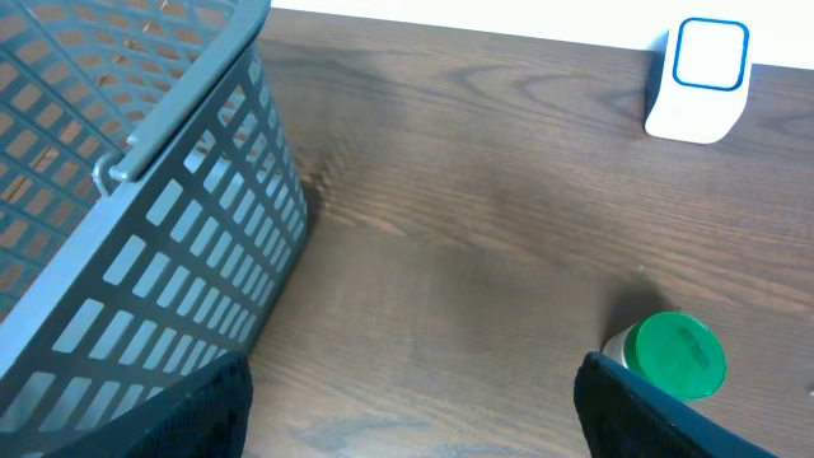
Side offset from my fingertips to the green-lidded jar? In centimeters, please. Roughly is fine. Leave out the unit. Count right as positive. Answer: +20
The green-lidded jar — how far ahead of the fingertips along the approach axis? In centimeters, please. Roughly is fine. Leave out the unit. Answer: 17
